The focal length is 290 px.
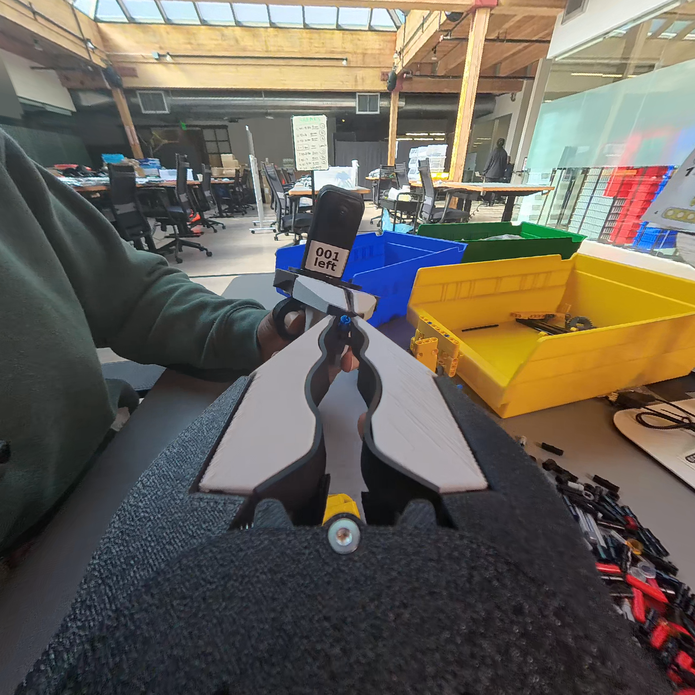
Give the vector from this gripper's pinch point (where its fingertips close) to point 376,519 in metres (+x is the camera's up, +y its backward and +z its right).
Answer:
(-0.139, -0.058, 0.021)

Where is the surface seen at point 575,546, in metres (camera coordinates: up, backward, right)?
(-0.037, -0.054, 0.042)

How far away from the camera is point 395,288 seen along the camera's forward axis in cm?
45.6

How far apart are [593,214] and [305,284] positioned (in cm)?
579.5

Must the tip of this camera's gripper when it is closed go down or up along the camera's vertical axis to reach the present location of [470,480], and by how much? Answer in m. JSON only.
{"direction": "down", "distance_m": 0.044}

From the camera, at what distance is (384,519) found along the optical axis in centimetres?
21.0

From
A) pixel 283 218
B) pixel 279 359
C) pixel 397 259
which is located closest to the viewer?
pixel 279 359

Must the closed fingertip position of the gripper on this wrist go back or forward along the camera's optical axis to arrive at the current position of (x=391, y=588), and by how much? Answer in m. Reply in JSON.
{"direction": "back", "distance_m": 0.107}

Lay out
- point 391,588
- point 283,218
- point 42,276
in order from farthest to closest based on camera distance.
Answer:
1. point 283,218
2. point 42,276
3. point 391,588

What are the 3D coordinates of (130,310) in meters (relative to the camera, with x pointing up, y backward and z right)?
(0.042, -0.337, -0.250)

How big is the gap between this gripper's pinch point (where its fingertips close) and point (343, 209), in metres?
0.164

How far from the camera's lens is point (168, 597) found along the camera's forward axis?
1.74 inches

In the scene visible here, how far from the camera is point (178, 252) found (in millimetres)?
3620

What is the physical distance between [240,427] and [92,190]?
12.070 feet

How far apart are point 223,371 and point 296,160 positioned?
2.156 m

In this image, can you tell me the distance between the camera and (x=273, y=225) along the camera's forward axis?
4.921 meters

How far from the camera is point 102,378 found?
26.9 cm

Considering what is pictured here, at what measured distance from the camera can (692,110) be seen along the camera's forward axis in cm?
297.6

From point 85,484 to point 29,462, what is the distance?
0.174 feet

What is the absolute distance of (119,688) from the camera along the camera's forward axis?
0.037 m

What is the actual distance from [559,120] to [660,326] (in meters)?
6.219

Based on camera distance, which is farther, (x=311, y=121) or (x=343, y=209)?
(x=311, y=121)

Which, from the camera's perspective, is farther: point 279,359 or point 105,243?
point 105,243

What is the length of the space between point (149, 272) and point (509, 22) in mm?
6798

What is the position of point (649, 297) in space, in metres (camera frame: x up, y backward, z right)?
(0.066, -0.379, 0.392)

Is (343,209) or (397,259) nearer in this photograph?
(343,209)

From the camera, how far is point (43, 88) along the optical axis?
4943 mm
